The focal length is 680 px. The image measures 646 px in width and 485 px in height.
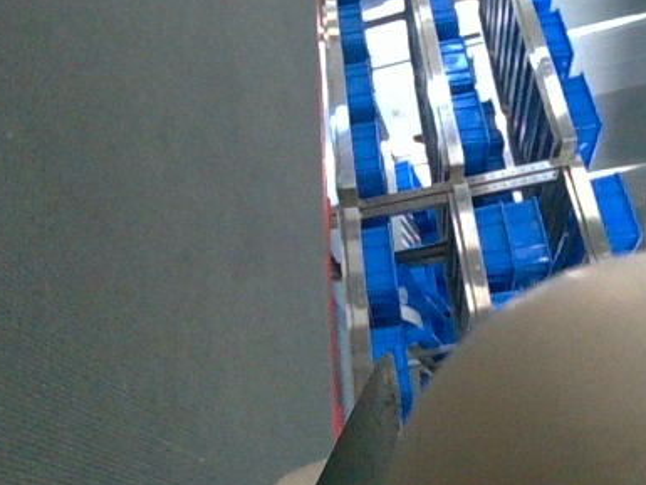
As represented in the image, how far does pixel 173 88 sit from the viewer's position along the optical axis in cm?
49.6

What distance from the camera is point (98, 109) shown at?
37.9cm

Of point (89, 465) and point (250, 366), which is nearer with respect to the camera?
point (89, 465)

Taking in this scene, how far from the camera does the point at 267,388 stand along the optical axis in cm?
57.3

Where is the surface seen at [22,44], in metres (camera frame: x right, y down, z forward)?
(-0.141, -0.093, 0.322)

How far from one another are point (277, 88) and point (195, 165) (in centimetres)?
31.9

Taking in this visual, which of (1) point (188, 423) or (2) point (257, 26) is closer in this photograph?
(1) point (188, 423)

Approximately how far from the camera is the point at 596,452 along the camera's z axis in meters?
0.068

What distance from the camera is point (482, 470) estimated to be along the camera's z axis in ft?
0.245

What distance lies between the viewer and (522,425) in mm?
75

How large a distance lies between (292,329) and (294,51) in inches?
16.64

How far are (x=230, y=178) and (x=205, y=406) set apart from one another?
212 millimetres

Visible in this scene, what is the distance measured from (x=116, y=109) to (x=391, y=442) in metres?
0.343

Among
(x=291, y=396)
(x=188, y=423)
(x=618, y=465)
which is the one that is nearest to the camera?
(x=618, y=465)

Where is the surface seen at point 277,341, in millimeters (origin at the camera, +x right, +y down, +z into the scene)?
(-40, 90, 622)

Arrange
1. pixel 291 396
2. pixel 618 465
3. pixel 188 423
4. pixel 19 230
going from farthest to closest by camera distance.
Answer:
pixel 291 396 → pixel 188 423 → pixel 19 230 → pixel 618 465

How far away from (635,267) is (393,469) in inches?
1.61

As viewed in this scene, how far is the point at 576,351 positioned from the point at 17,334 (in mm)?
258

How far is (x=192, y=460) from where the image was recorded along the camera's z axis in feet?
1.355

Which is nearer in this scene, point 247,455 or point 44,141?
point 44,141

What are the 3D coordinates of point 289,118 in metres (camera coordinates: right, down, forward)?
(-0.040, -0.153, 0.829)

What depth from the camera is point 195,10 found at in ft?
1.893

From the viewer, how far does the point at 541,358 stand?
78 millimetres
